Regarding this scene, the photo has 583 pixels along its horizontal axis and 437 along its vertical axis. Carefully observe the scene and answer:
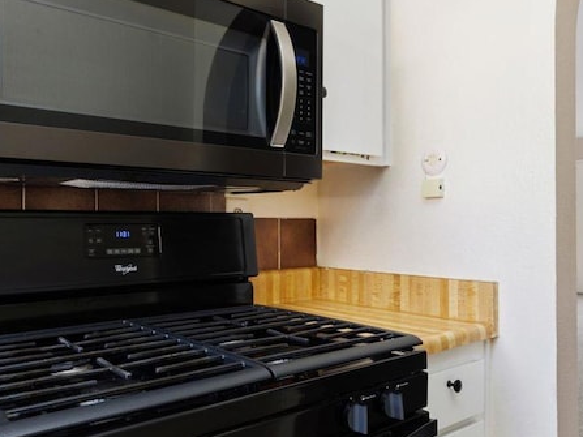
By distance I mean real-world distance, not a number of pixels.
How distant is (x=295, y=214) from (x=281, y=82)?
816 millimetres

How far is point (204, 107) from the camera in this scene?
1.11 metres

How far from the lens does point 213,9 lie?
111 cm

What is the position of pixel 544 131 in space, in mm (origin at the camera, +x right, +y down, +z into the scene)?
(661, -229, 1407)

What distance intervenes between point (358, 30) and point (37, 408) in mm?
1301

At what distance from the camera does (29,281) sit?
114 cm

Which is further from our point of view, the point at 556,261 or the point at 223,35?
the point at 556,261

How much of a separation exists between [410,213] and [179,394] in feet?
3.67

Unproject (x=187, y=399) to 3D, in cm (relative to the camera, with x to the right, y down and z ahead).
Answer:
(-15, 26, 76)

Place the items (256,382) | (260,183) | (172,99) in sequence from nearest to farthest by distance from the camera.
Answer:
1. (256,382)
2. (172,99)
3. (260,183)

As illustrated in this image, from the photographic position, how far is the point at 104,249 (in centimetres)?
126

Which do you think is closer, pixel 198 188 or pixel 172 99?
pixel 172 99

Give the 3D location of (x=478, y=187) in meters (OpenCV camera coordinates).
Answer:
(0.54, -0.09, 1.55)

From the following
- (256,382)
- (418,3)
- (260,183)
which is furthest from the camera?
(418,3)

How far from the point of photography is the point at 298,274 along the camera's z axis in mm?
1873

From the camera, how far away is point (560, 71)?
1.41 m

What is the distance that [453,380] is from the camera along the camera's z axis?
4.54ft

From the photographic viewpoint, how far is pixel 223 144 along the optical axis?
3.70 feet

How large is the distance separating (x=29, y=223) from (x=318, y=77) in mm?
730

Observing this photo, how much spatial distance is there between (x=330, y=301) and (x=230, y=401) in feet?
3.61

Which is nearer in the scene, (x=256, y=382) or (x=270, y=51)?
(x=256, y=382)

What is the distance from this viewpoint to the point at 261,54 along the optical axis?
1.17 metres

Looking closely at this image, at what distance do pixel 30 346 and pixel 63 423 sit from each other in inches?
16.9
